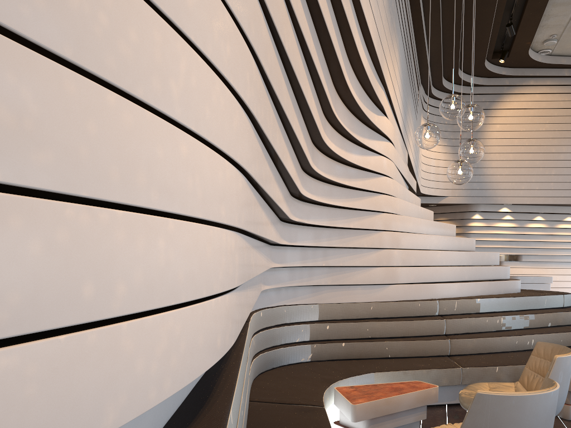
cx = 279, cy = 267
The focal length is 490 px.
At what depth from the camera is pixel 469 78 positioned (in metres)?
11.9

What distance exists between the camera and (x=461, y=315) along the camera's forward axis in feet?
17.5

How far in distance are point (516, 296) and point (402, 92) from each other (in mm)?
2805

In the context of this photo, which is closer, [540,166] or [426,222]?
[426,222]

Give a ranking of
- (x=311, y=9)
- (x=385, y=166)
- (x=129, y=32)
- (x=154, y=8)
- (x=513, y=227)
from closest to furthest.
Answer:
(x=129, y=32)
(x=154, y=8)
(x=311, y=9)
(x=385, y=166)
(x=513, y=227)

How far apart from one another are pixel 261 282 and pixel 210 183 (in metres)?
2.53

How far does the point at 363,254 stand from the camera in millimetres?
4796

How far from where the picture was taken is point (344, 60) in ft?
10.4

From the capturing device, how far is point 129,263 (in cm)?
81

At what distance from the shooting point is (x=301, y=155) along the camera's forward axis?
3.07 meters

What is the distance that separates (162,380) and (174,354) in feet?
0.22

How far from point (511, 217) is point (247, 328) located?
11.6 m

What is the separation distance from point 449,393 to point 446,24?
7279 mm

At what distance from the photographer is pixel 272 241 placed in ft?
9.39

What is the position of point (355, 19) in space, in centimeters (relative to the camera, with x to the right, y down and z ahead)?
(47, -154, 305)

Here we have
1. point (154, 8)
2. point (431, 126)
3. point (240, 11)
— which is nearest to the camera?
point (154, 8)

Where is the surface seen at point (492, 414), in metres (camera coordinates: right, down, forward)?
(0.96, 0.67, 2.23)

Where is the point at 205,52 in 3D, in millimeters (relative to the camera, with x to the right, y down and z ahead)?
(-163, -472, 1081)

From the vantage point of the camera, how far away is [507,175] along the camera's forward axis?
12.2m

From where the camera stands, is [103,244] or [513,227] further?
[513,227]

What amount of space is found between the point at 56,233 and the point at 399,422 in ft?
11.1

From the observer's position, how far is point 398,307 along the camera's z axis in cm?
501
